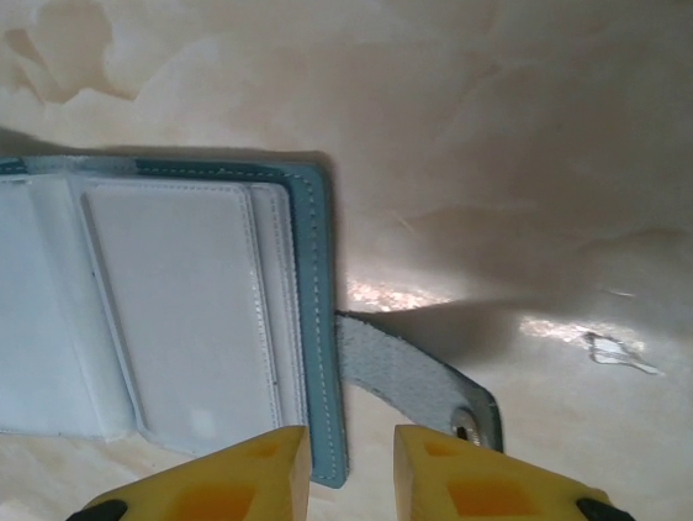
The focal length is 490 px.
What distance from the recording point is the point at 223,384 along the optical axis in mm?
148

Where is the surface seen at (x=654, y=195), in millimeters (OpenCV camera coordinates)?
(61, -13, 94)

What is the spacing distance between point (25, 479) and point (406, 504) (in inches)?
10.06

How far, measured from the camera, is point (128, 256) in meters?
0.141

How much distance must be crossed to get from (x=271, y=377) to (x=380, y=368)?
3.2 cm

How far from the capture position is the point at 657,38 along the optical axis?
85 millimetres

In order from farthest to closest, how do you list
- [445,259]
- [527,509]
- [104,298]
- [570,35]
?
1. [104,298]
2. [445,259]
3. [570,35]
4. [527,509]

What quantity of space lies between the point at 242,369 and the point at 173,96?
7.8cm

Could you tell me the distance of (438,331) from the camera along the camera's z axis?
4.88 inches

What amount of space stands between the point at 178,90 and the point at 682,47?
0.362 ft

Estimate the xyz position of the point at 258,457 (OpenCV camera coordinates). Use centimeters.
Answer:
(-1.4, 3.1, 7.7)

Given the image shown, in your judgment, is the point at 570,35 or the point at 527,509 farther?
the point at 570,35

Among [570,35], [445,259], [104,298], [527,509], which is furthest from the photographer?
[104,298]

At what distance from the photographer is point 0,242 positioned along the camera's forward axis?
0.152m

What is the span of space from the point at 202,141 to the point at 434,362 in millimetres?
82

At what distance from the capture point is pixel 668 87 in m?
0.087

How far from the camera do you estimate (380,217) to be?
11.8 cm

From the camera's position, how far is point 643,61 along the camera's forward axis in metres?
0.087

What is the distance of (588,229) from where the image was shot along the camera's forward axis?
3.98 inches

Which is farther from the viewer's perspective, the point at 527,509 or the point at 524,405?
the point at 524,405

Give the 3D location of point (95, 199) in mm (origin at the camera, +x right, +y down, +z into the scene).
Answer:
(-70, -17, 136)

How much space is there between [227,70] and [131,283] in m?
0.070

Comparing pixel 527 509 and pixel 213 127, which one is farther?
pixel 213 127
